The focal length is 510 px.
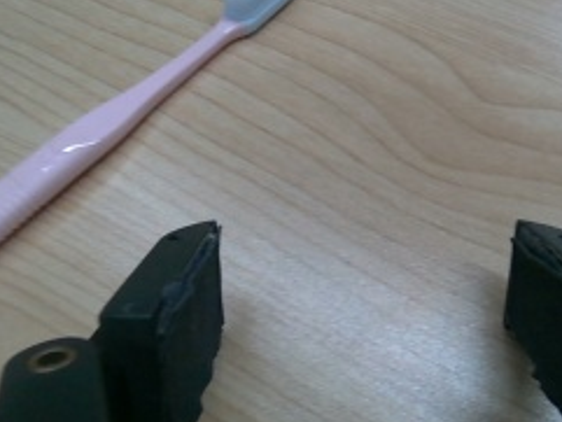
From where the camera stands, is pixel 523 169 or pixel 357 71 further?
pixel 357 71

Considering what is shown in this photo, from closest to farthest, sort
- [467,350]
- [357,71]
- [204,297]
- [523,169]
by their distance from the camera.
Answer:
[204,297]
[467,350]
[523,169]
[357,71]

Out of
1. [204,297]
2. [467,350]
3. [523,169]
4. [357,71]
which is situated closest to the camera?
[204,297]

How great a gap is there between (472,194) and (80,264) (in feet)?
0.315

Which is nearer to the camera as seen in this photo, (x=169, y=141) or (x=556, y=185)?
(x=556, y=185)

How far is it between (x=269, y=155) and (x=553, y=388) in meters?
0.086

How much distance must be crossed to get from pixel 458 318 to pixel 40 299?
0.095 metres

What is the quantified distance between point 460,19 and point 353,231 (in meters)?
0.080

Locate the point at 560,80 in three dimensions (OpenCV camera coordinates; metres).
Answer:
(0.078, -0.036, 0.135)

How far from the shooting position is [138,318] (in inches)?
2.53

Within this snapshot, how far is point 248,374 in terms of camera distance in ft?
0.349

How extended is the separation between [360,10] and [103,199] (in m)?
0.095

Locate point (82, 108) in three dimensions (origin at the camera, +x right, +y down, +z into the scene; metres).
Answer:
(-0.056, -0.029, 0.150)

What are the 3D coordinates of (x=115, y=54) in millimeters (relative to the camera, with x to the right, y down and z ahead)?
(-50, -48, 160)

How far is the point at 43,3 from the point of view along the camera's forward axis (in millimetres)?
177

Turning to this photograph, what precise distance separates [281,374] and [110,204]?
6.2 centimetres

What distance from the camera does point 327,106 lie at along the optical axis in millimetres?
140

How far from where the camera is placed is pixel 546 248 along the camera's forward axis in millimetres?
79

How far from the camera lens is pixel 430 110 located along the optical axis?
13.6 centimetres

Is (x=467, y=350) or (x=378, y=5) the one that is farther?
(x=378, y=5)

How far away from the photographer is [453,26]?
0.493 feet

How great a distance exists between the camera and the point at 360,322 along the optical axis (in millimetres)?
109

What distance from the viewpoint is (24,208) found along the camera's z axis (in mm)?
134
